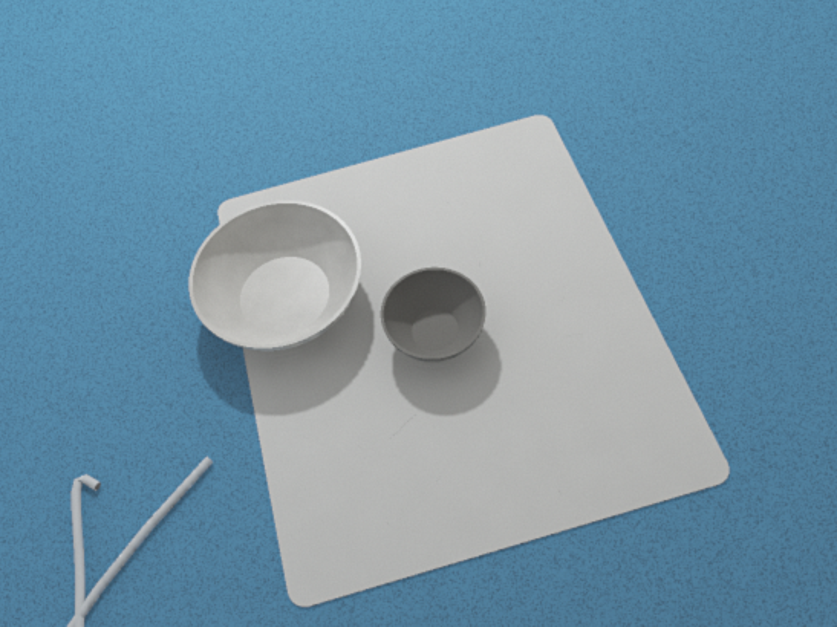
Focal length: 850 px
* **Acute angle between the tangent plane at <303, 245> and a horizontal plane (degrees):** 41
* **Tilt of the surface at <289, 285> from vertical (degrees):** 90
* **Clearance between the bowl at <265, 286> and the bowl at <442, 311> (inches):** 0.9
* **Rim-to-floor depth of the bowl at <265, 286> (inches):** 1.5
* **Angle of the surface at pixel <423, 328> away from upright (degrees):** 90
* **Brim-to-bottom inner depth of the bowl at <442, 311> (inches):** 1.2
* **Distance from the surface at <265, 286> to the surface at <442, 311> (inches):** 6.1
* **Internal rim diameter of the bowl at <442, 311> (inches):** 3.0
